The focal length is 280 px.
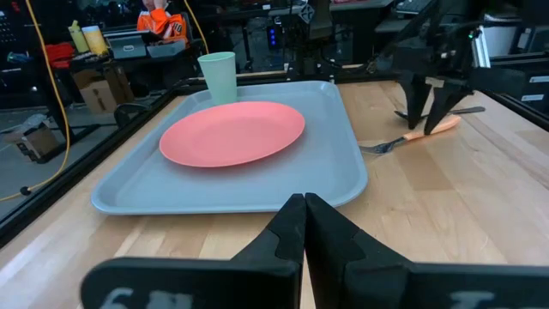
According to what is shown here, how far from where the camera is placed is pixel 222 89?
62.0cm

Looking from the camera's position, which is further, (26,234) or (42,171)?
(42,171)

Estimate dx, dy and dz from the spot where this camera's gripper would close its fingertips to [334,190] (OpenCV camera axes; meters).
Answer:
(0.061, 0.022, 0.232)

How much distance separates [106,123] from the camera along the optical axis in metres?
2.94

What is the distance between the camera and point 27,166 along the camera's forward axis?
2323mm

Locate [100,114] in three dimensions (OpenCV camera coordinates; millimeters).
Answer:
(-2016, -487, 3152)

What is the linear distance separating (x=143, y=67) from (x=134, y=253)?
198.9cm

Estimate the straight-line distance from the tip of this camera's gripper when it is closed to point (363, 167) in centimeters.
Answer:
24.6

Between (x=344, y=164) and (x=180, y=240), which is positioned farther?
(x=344, y=164)

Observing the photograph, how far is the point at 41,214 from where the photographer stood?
372 millimetres

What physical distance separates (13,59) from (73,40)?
402 millimetres

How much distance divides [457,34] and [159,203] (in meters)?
0.43

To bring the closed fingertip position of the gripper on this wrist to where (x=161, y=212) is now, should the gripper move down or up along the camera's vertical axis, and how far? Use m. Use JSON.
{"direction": "down", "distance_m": 0.042}

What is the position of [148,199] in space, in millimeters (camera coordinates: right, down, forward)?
(-169, 56, 365)

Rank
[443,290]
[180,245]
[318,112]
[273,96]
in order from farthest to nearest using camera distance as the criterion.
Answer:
[273,96]
[318,112]
[180,245]
[443,290]

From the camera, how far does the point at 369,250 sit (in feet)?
0.21

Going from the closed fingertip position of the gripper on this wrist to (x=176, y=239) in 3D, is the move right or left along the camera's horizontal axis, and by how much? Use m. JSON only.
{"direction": "left", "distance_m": 0.120}

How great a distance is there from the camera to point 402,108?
0.54 metres

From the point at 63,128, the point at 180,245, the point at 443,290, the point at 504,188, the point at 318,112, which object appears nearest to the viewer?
the point at 443,290

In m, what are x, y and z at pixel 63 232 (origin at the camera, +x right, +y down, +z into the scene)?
(-0.256, 0.090, 0.330)

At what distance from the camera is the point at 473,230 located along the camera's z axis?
0.27 meters

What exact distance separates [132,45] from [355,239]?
206.6cm

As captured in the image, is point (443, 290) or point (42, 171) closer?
point (443, 290)

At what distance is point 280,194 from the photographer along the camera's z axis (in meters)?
0.35

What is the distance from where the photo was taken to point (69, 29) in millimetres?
2071

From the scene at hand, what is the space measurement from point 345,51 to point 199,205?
3.129 ft

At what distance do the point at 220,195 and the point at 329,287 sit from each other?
301 millimetres
